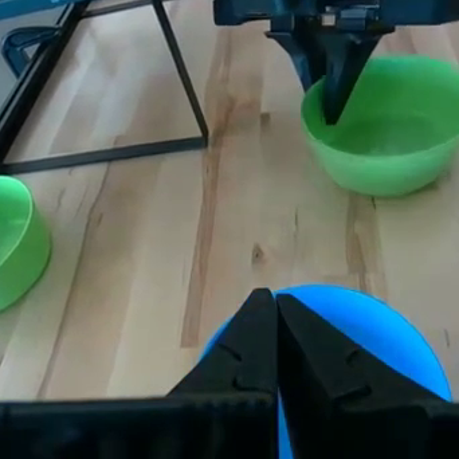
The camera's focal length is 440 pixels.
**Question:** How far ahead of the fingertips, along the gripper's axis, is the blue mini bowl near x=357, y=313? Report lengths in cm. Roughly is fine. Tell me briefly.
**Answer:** Still 9 centimetres.

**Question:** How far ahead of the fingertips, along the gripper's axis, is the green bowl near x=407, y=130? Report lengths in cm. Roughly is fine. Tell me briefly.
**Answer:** Still 24 centimetres.

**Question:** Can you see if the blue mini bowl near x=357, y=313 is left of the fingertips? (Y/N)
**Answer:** N

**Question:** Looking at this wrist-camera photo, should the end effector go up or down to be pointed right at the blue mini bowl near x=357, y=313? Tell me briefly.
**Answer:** Looks like down.

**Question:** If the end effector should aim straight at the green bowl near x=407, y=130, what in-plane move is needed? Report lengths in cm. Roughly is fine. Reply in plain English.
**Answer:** 12 centimetres right and 2 centimetres up to line up with the green bowl near x=407, y=130.

